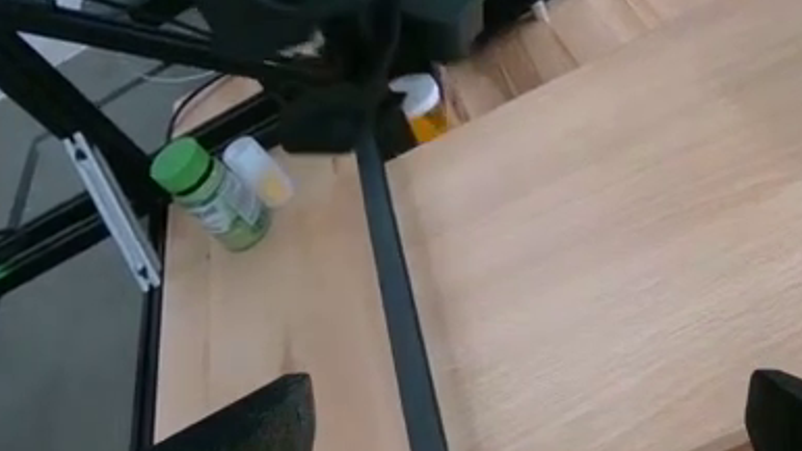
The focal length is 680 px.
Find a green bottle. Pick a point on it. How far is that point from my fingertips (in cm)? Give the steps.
Where the fingertips would meet: pixel (542, 398), depth ≈ 10.9 cm
Green bottle: pixel (202, 186), depth ≈ 54.0 cm
Ahead = object depth - fingertip depth = 54.0 - 10.9 = 43.1 cm
Right of the fingertips ≈ -23.1 cm
Down from the fingertips ≈ -9.7 cm
Total distance = sqrt(ahead^2 + right^2 + down^2) = sqrt(43.1^2 + (-23.1)^2 + (-9.7)^2) = 49.9 cm
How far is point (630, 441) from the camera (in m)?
0.216
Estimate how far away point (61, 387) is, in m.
1.939
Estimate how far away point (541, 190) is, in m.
0.292
